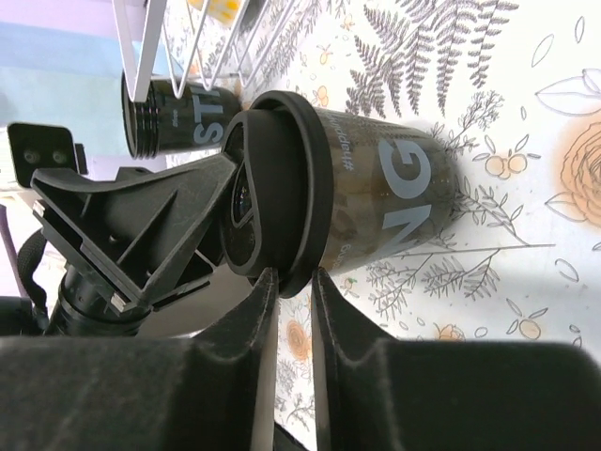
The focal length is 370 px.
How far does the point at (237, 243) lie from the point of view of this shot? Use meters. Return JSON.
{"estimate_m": 0.18}
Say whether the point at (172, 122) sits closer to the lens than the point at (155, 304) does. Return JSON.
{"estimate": false}
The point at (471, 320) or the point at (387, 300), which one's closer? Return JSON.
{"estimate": "point at (471, 320)"}
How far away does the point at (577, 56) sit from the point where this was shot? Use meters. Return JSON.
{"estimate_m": 0.14}
